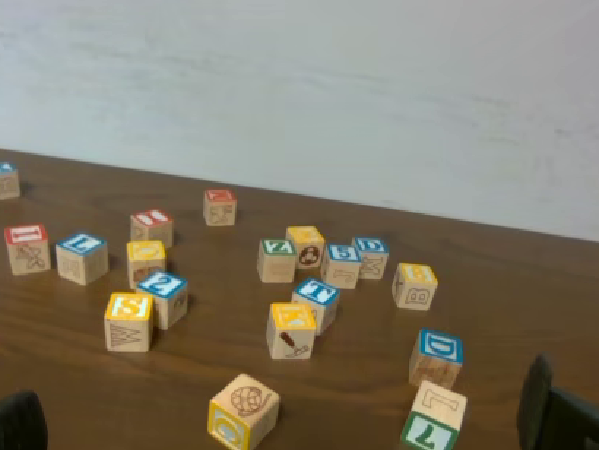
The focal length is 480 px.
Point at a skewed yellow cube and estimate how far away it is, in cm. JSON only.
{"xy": [127, 319], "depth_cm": 32.2}
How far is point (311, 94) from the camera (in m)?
0.56
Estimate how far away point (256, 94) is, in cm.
56.4
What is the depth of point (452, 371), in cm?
33.4
